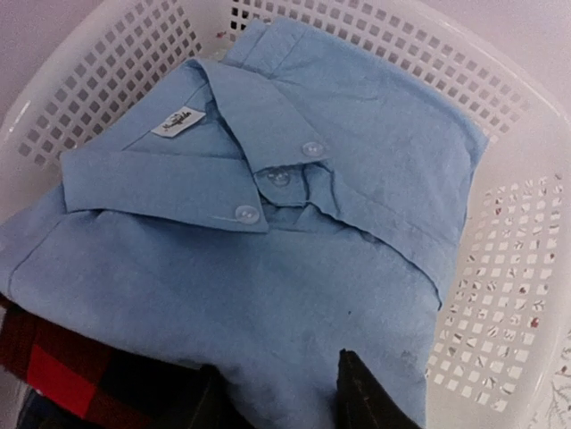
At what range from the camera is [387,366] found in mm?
127

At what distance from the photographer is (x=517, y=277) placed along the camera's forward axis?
15.5 centimetres

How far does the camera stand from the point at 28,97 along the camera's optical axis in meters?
0.13

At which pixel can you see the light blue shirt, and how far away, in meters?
[268,251], 0.140 meters

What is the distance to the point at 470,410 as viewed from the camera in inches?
5.06

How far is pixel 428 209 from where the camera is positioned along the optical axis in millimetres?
176

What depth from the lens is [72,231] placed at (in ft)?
0.37

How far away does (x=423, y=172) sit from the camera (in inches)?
7.37

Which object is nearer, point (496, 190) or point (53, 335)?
point (53, 335)

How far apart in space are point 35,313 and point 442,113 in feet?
0.88

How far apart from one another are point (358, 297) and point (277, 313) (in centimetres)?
4.0

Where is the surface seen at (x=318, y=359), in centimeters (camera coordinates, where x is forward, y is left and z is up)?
(11.5, -1.5, -6.2)

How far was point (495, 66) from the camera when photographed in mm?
159

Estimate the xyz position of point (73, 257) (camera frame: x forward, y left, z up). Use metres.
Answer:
(0.102, 0.084, -0.019)

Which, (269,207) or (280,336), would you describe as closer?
(280,336)

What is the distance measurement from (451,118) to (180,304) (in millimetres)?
220

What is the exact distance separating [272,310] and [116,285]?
65mm

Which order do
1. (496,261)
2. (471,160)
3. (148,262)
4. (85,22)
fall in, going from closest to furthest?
(148,262)
(85,22)
(496,261)
(471,160)
